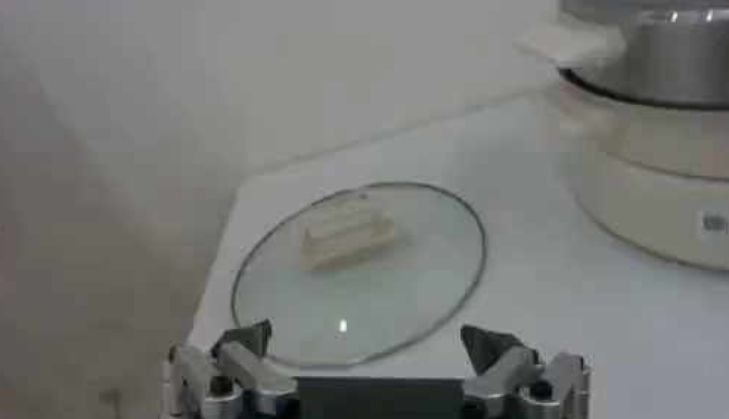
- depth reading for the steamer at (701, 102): 31.5 cm
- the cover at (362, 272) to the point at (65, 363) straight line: 93.4 cm
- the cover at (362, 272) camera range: 51.7 cm
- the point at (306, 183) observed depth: 71.9 cm
